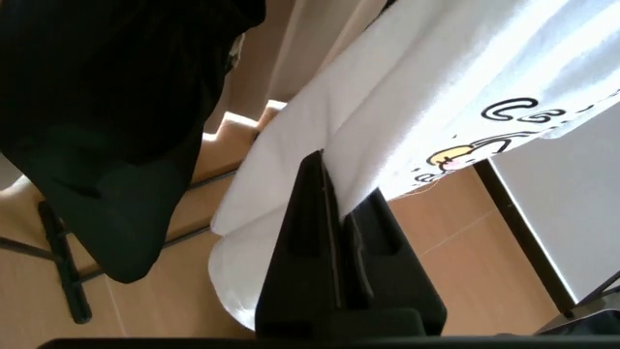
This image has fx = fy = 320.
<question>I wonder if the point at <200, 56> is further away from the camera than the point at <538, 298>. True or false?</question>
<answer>False</answer>
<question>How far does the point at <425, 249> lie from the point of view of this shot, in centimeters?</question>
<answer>Roughly 137 cm</answer>
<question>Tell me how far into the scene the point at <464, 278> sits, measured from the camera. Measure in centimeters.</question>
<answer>Roughly 136 cm</answer>
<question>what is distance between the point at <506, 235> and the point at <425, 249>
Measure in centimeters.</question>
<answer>Roughly 47 cm</answer>
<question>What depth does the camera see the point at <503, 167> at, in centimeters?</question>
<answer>Roughly 147 cm</answer>
